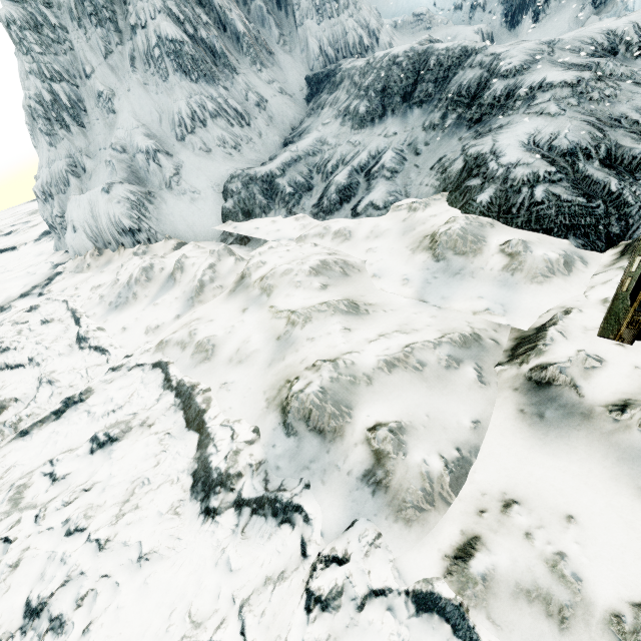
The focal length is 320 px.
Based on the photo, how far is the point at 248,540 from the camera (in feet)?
13.6

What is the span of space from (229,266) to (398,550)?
322 inches

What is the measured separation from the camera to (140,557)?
4.21 metres

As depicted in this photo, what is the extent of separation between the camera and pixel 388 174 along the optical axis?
1024 centimetres

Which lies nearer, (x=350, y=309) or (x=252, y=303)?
(x=350, y=309)

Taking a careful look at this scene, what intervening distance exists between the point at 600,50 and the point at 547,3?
10.8 meters

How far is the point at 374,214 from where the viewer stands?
31.6 feet

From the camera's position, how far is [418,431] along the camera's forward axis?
4410 mm

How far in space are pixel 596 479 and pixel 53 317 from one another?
13308 millimetres

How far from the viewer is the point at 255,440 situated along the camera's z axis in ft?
16.9

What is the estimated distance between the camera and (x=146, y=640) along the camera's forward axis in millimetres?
3543

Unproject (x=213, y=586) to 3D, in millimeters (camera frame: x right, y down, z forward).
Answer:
(-1276, 3181, 3834)

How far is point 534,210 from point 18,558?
10930 millimetres

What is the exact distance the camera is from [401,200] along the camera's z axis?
31.5 feet

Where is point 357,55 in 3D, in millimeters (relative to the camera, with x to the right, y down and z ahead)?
(1859, -13470, 16297)

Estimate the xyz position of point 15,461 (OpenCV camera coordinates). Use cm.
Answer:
(-577, 266, 606)

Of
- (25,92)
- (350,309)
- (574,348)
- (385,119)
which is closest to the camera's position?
(574,348)

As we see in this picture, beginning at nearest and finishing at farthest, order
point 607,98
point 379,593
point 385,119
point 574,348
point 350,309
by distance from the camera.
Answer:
point 379,593 → point 574,348 → point 350,309 → point 607,98 → point 385,119

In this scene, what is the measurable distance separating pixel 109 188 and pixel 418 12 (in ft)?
63.7

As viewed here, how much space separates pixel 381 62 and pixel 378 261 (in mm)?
9034

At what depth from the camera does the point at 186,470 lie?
513cm

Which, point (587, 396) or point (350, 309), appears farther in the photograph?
point (350, 309)

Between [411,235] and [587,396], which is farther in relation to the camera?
[411,235]
